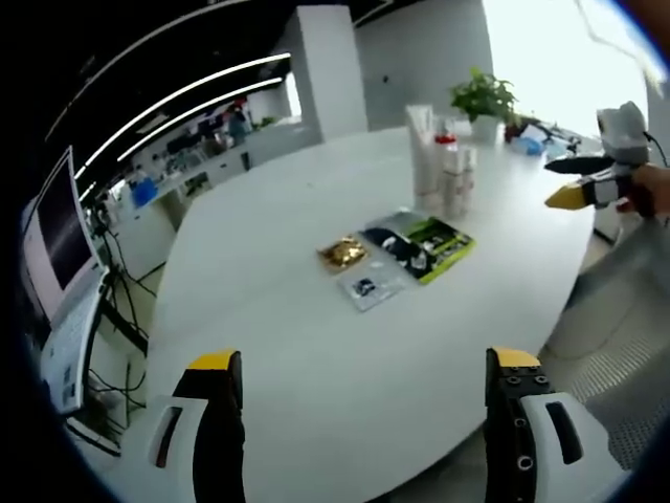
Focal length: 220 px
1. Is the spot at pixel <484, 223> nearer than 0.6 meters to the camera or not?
Yes
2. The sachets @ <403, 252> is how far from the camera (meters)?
0.305 meters
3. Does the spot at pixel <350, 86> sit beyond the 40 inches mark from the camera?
Yes
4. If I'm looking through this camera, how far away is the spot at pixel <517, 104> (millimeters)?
649 millimeters
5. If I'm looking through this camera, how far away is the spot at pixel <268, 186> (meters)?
0.657 meters
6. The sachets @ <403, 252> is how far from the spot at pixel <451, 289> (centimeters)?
8.9 centimeters
